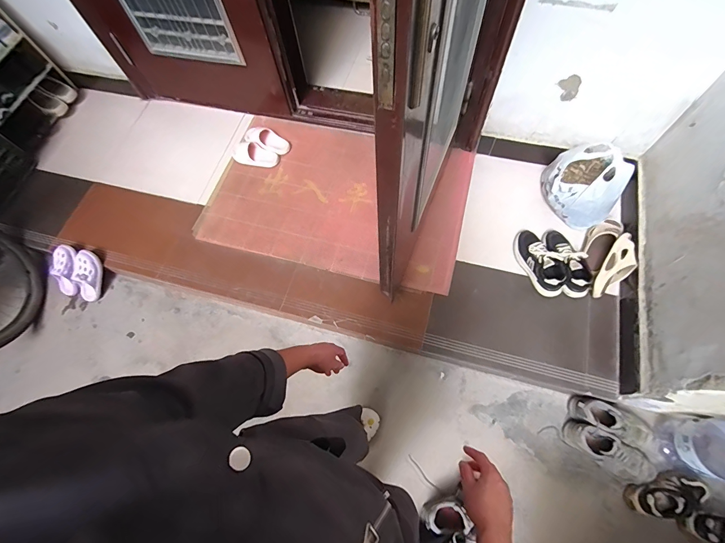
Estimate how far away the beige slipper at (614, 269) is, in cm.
134.4
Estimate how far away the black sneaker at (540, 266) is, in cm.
139.6
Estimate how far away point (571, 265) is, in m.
1.331
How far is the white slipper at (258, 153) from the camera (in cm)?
177.2
